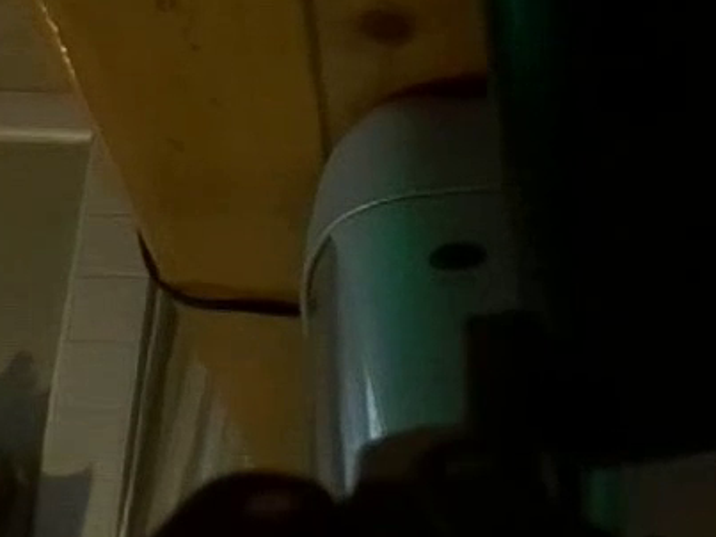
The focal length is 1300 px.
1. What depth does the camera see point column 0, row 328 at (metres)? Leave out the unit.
2.337
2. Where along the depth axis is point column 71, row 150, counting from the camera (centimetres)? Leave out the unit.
248.0
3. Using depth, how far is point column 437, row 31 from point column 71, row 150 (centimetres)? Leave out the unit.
215.5
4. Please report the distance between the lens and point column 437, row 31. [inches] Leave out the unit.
15.9
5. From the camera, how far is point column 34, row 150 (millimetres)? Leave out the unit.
2490
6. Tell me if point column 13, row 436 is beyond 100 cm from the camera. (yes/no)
yes
